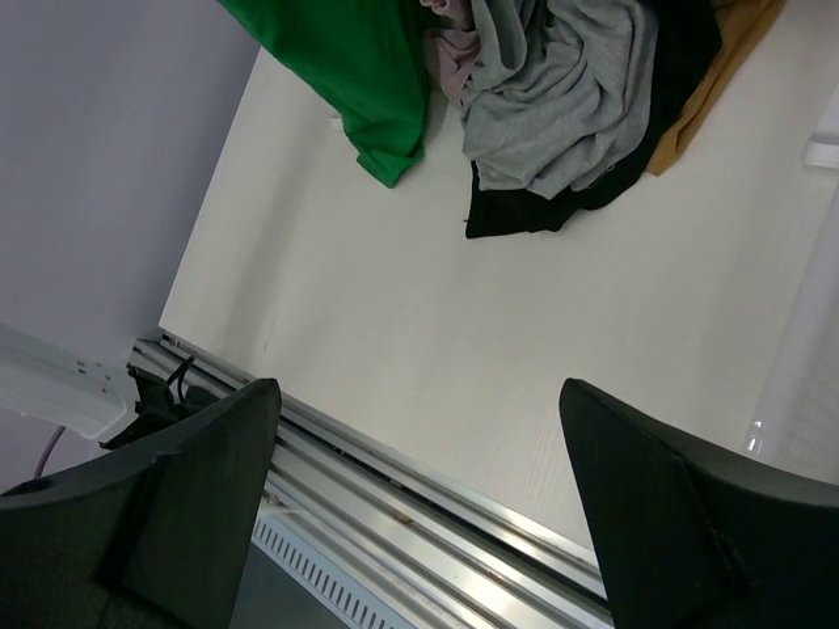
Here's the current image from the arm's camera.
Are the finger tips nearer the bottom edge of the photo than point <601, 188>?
yes

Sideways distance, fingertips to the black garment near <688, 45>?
right 0.204 m

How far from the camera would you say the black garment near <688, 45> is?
0.386 m

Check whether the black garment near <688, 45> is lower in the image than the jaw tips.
no

